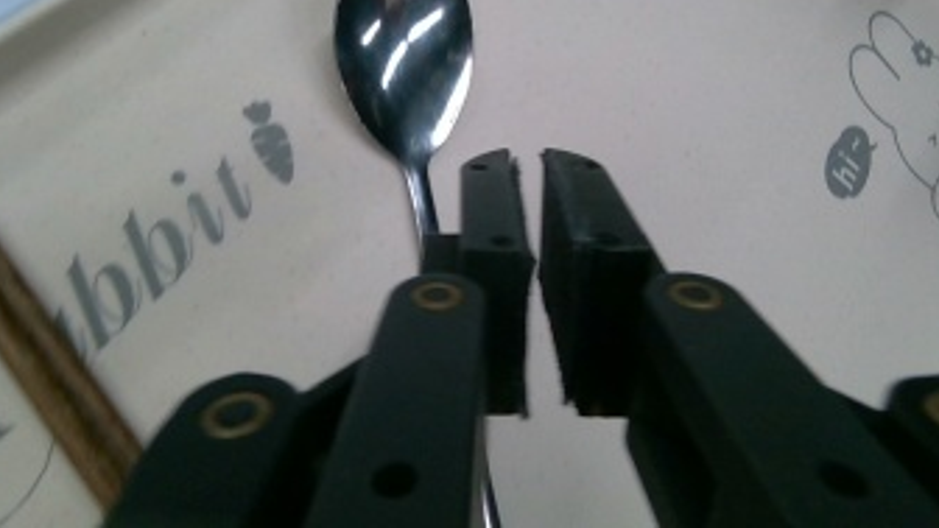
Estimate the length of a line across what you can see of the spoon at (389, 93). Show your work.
True size ≈ 3.0 cm
Edges: (347, 93), (465, 93)
Size in pixels = 465 - 347 = 118 px
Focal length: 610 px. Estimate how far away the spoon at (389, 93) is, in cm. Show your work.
Depth = focal length × true size / size in pixels = 610 × 3.0 / 118 = 15.5 cm
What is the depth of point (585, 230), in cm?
7.7
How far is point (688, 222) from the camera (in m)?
0.181
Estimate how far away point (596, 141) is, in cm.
17.5
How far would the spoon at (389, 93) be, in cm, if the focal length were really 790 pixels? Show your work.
Depth = focal length × true size / size in pixels = 790 × 3.0 / 118 = 20.1 cm
